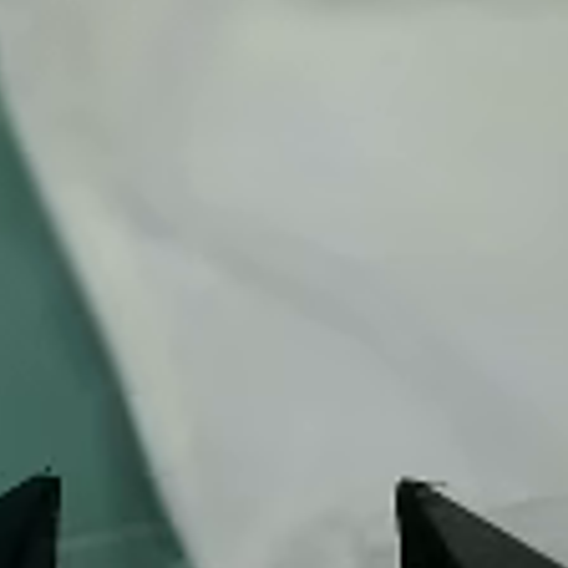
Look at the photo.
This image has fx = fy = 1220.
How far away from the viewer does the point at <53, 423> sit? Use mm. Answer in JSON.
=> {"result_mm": 248}
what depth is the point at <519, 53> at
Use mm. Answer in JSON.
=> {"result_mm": 246}
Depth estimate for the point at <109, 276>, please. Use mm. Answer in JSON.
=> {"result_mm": 233}
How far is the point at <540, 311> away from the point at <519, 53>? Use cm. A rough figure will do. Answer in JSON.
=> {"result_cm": 7}
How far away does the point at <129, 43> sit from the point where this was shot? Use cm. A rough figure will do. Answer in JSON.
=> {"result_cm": 21}
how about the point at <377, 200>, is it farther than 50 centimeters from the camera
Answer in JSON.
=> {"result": false}
